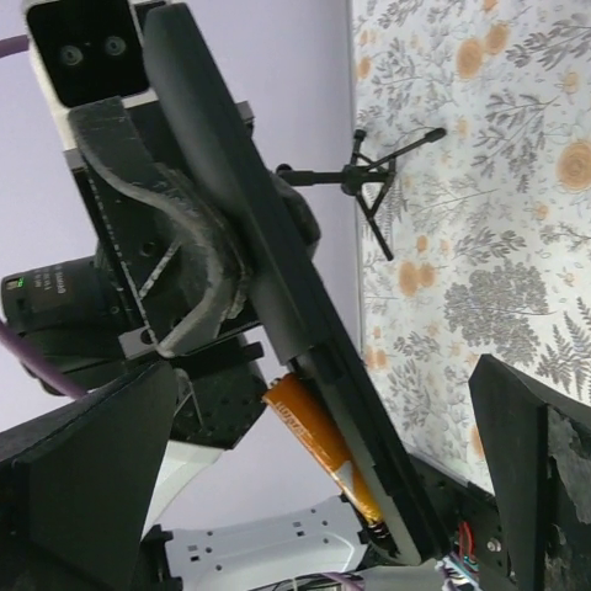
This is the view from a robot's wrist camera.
Give the straight-line distance between the orange battery and the tool tip. Roughly is fine.
2 cm.

